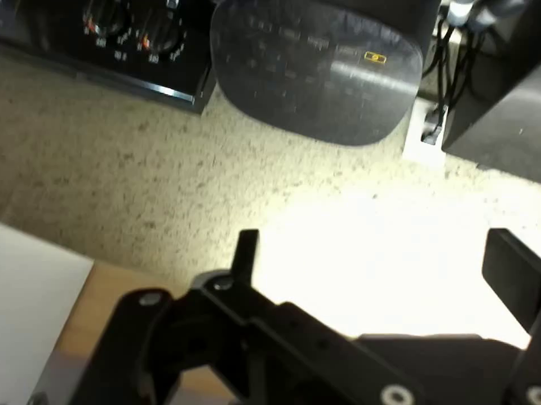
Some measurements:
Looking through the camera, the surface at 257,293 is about 11 cm away.
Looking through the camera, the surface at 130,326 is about 10 cm away.
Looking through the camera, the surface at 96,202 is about 62 cm away.
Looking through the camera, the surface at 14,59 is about 67 cm away.
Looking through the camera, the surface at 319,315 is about 60 cm away.
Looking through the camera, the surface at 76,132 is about 65 cm away.
